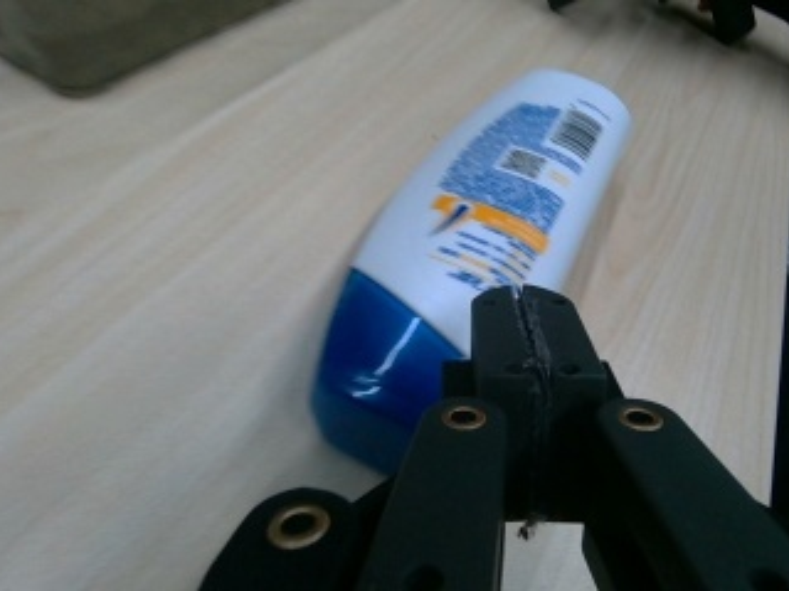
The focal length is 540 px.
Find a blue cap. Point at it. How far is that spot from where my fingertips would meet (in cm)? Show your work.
Where the fingertips would meet: pixel (516, 331), depth ≈ 11.4 cm
Blue cap: pixel (378, 382), depth ≈ 11.9 cm
Forward = object depth - fingertip depth = 11.9 - 11.4 = 0.5 cm
Right of the fingertips ≈ -3.0 cm
Down from the fingertips ≈ 1.2 cm
Straight-line distance = √(forward² + right² + down²) = √(0.5² + (-3.0)² + 1.2²) = 3.3 cm
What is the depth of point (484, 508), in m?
0.056
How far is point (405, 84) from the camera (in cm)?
24.3
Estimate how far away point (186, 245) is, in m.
0.165
